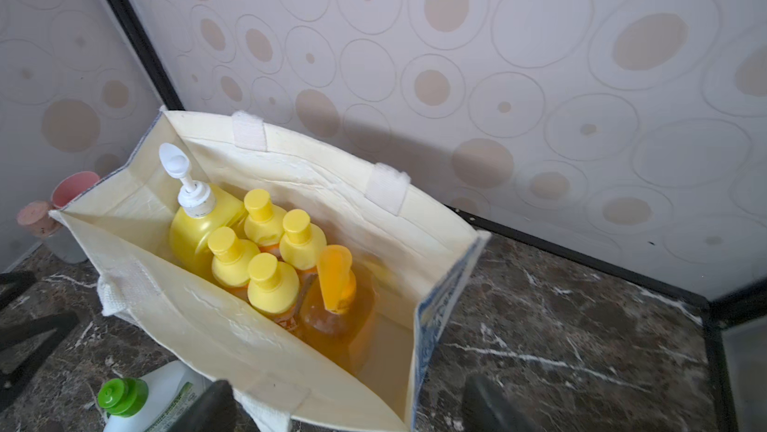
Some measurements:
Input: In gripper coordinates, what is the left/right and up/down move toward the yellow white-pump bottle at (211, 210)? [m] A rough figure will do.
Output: Left 0.16 metres and down 0.06 metres.
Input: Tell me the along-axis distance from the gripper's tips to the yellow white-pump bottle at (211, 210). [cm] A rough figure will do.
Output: Approx. 25 centimetres.
